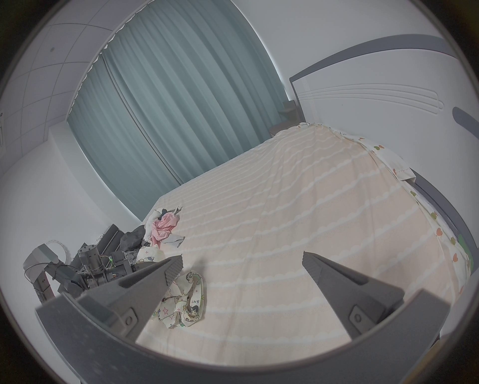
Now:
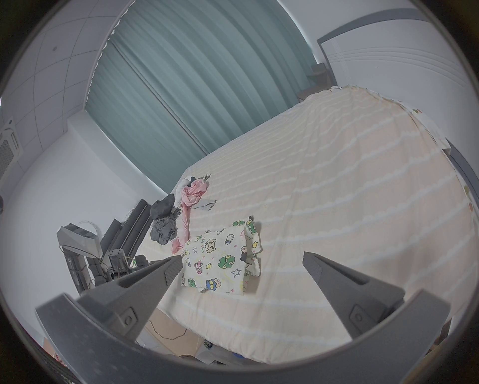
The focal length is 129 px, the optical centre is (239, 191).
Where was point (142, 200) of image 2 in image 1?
[113, 225]
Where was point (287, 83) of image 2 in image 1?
[260, 118]
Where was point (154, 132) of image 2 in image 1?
[131, 156]
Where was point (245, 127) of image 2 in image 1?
[218, 159]
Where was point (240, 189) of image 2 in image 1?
[208, 227]
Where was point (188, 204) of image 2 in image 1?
[158, 238]
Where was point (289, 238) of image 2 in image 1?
[248, 280]
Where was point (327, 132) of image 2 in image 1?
[289, 173]
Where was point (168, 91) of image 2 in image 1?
[147, 117]
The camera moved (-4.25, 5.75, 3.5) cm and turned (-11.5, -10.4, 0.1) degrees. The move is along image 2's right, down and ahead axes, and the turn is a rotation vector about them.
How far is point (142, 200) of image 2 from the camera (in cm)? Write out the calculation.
Same point in image 1: (113, 225)
Lens distortion: too large to triangulate
Depth by eye ≈ 228.6 cm
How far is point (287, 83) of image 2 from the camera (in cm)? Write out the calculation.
Same point in image 1: (260, 118)
Lens distortion: too large to triangulate
Depth by eye ≈ 108.6 cm
